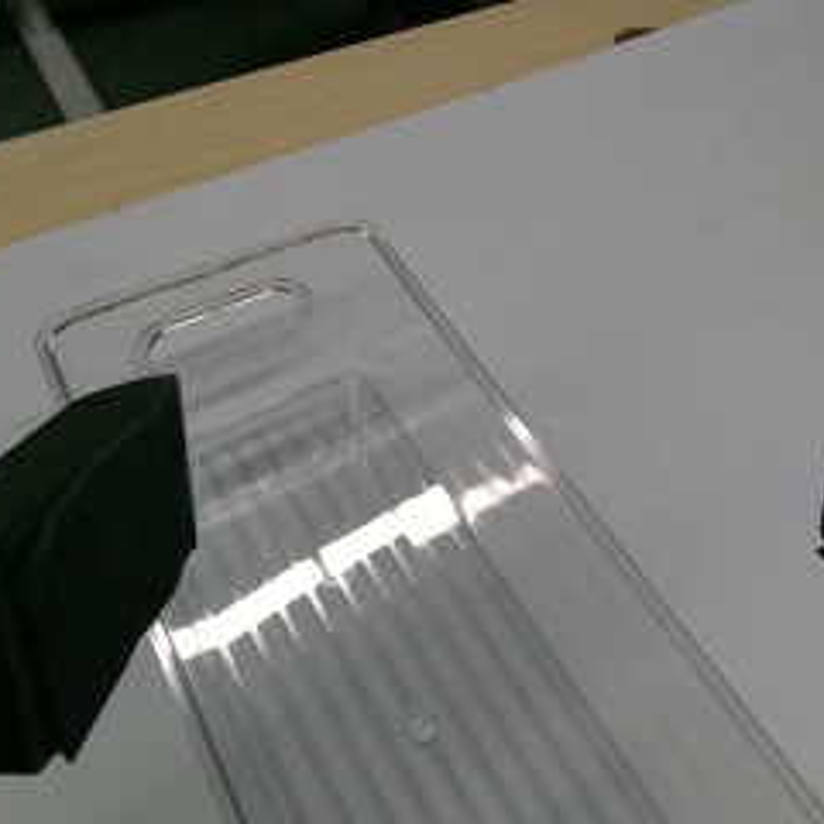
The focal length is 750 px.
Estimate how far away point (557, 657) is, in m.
0.233
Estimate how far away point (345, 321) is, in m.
0.301
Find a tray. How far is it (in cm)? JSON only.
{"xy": [434, 664], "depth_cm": 22.8}
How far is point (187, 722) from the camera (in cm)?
21.2
